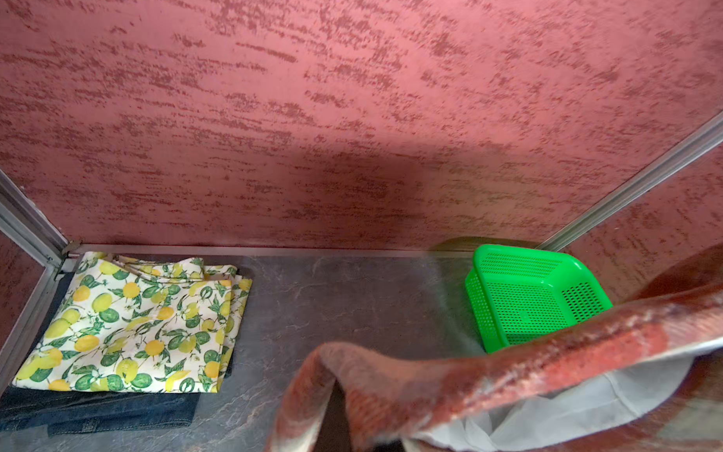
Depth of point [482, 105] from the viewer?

0.401 m

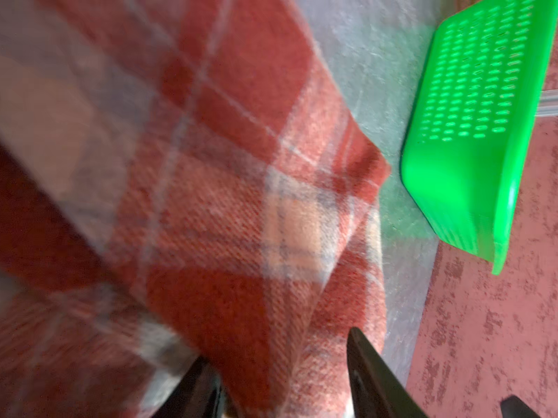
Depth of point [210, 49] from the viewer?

0.067 m

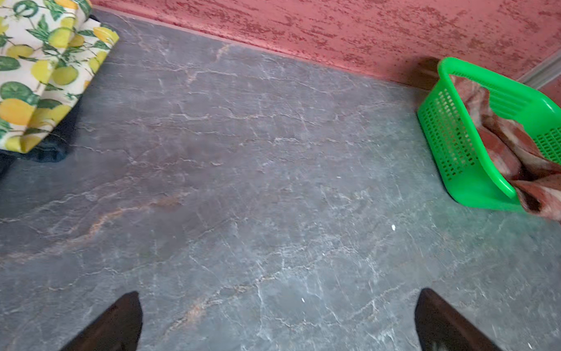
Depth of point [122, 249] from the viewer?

0.253 m

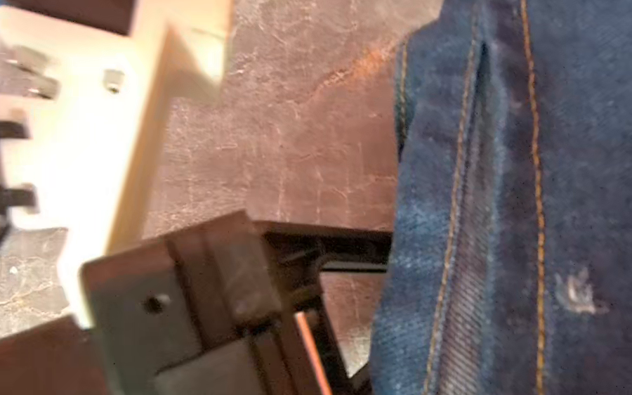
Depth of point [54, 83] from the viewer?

0.122 m

